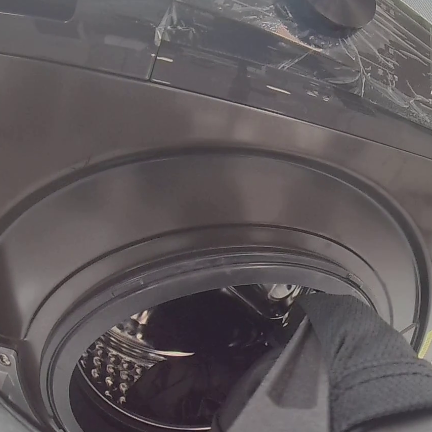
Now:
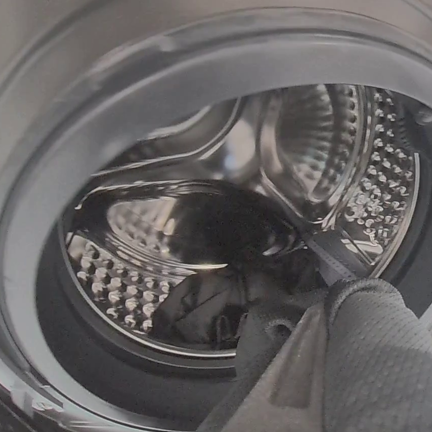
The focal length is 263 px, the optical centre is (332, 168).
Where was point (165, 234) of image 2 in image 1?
[140, 324]
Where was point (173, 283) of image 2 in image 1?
[145, 366]
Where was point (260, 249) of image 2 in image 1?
[225, 341]
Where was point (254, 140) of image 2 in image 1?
hidden
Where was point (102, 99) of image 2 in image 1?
[119, 299]
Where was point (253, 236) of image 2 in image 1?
[219, 329]
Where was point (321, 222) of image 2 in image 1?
[280, 318]
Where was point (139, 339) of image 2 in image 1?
[120, 408]
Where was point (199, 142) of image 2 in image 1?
hidden
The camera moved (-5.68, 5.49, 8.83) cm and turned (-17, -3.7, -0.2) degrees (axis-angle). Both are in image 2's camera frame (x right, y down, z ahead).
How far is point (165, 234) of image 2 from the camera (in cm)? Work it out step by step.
Match in image 1: (140, 324)
Lens distortion: too large to triangulate
Depth ≈ 38.6 cm
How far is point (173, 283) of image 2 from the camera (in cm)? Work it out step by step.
Match in image 1: (145, 366)
Lens distortion: too large to triangulate
Depth ≈ 37.8 cm
